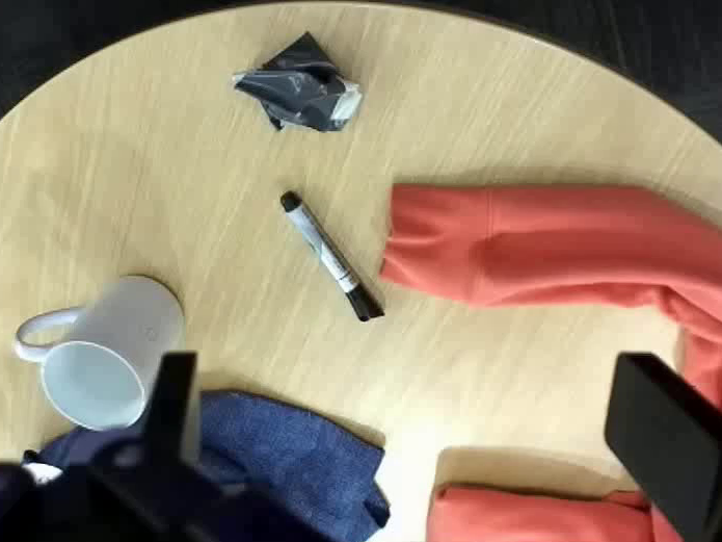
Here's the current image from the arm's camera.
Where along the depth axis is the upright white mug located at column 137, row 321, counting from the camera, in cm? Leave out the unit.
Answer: 62.5
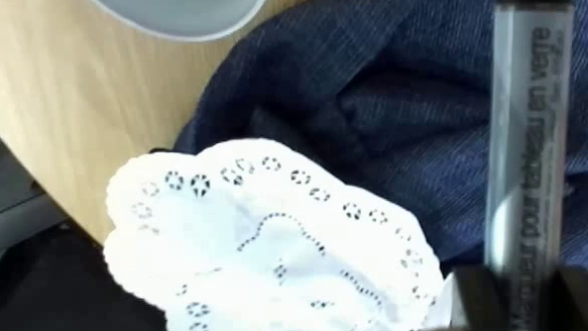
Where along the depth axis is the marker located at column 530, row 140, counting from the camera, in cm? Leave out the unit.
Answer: 15.2
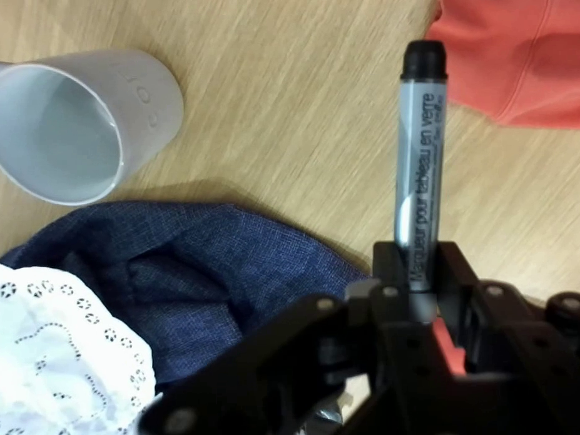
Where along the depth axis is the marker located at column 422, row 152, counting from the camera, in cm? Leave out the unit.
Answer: 15.0
